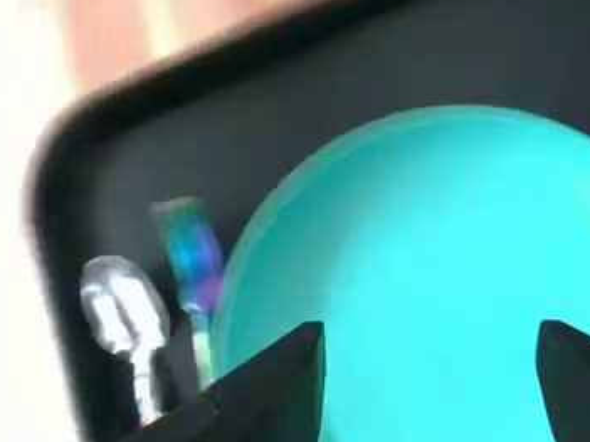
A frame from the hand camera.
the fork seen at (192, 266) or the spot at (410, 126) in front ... the spot at (410, 126)
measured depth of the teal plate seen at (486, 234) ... 0.277 m
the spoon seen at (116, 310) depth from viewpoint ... 0.342 m
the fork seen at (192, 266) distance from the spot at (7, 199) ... 0.141 m
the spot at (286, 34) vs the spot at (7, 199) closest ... the spot at (286, 34)
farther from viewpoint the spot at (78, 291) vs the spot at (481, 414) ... the spot at (78, 291)
